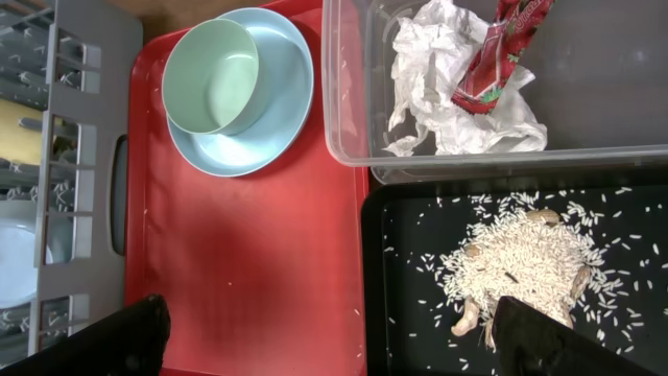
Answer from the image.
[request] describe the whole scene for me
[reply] a red tray holding a pale green bowl or cup and a light blue plate sits next to a grey rack with dishes in it. on the right there's a clear plastic bin with crumpled white paper and a red wrapper, and below it a black tray with a heap of white grains and some brownish bits. dark gripper fingers poke in at the bottom.
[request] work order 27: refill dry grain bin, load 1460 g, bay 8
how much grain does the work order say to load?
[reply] 1460 g
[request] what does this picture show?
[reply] it's a view from above of a red tray with dishes on it, a clear bin with crumpled paper and a red wrapper, a black tray with a pile of rice-like grains, and part of a grey rack.
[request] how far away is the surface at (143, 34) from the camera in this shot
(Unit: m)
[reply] About 0.449 m.
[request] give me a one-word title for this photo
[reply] sorting
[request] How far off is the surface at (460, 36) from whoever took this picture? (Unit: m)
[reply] About 0.267 m.
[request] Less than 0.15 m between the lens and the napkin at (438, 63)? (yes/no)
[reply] No.
